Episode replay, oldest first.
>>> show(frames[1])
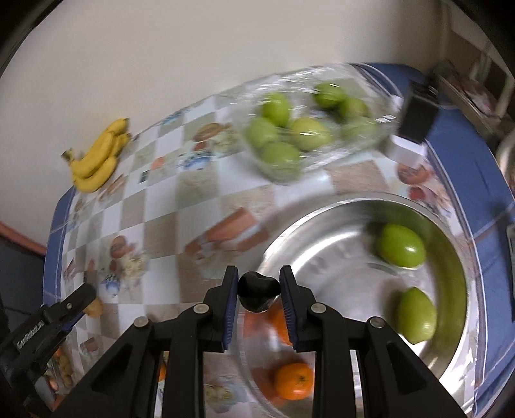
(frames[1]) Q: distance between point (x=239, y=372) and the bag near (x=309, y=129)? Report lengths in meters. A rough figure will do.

0.28 m

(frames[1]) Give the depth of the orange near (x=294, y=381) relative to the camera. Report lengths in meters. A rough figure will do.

Somewhere near 0.12 m.

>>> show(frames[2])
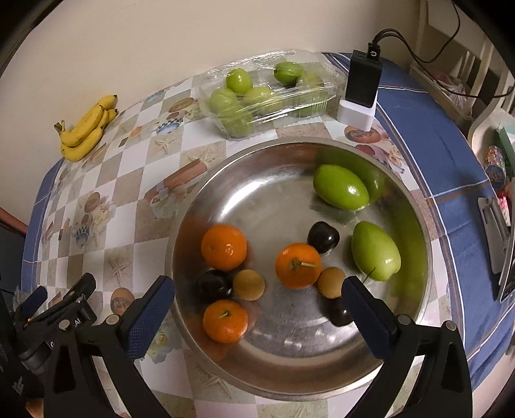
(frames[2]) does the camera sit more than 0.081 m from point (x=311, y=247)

Yes

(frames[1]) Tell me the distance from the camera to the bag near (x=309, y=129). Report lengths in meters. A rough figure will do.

Somewhere near 0.20 m.

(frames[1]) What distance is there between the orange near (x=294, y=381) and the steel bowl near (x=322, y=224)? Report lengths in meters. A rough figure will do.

Close to 0.14 m.

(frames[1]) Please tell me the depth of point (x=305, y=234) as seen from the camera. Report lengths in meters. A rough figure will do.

0.18 m or so.

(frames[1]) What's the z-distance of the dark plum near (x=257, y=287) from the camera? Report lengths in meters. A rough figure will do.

Close to 0.11 m.

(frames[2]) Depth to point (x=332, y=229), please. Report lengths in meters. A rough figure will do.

Depth: 0.16 m.

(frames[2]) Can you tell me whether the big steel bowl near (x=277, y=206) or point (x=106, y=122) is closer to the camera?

the big steel bowl near (x=277, y=206)

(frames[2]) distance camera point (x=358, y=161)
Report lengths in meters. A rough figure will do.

Somewhere near 0.17 m.

